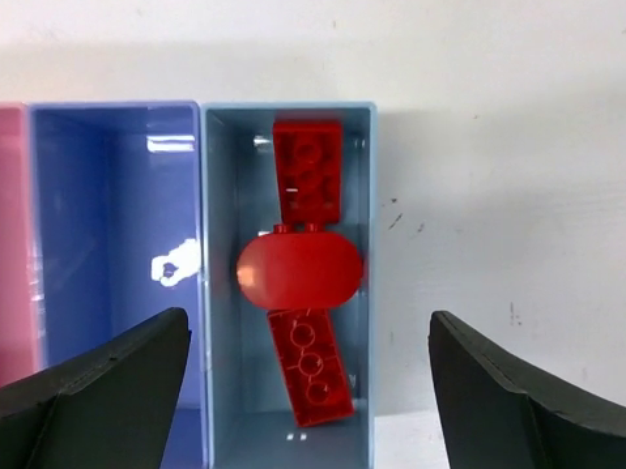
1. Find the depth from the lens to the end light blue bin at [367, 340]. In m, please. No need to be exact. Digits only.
0.23
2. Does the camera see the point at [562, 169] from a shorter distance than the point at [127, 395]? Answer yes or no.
no
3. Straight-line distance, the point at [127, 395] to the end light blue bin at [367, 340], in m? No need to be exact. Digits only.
0.14
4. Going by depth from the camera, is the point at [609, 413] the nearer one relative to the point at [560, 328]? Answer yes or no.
yes
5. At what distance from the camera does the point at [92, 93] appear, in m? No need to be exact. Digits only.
0.29
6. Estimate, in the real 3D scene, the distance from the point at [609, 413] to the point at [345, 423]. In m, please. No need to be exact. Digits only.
0.21
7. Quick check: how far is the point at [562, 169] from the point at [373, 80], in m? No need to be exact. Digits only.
0.12
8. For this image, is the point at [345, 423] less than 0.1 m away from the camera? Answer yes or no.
no
